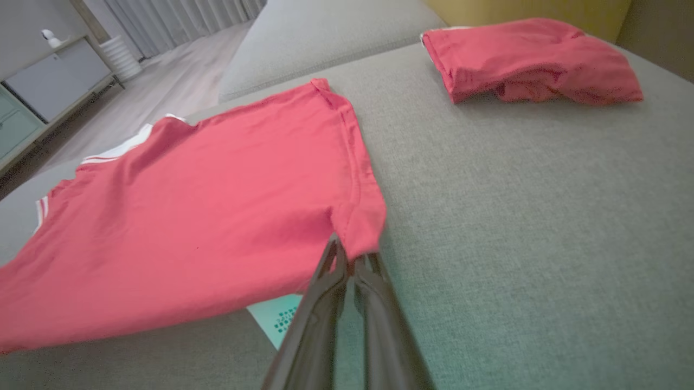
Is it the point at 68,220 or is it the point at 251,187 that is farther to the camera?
the point at 68,220

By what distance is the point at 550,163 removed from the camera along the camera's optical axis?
0.630 feet

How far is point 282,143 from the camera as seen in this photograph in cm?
27.1

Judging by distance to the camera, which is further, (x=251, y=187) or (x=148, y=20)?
(x=148, y=20)

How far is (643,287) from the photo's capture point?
0.449 feet

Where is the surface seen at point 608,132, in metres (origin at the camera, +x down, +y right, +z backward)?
(-0.066, 0.202, -0.199)

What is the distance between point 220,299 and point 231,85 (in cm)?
58.1

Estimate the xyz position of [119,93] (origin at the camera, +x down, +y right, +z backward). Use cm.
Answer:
(-114.6, -212.6, -240.6)

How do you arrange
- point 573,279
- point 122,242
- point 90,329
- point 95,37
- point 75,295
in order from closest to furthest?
point 573,279
point 90,329
point 75,295
point 122,242
point 95,37

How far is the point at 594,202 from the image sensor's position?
0.168m

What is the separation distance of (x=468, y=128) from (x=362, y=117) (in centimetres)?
10.3

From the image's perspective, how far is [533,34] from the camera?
0.840ft

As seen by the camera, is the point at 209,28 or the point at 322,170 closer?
the point at 322,170

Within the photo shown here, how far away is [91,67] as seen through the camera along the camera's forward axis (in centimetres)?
218.4

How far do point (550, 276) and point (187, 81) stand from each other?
8.331ft

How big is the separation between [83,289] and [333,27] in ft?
2.141

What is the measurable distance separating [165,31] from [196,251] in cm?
420.2

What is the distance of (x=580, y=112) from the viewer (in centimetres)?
21.7

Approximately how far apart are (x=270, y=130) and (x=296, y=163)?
81 millimetres

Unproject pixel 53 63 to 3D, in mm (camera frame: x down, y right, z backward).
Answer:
(-1149, -2200, -1853)

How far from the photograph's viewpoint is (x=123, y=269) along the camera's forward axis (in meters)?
0.211

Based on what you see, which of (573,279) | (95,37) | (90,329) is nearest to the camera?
(573,279)

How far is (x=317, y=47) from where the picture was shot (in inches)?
22.43
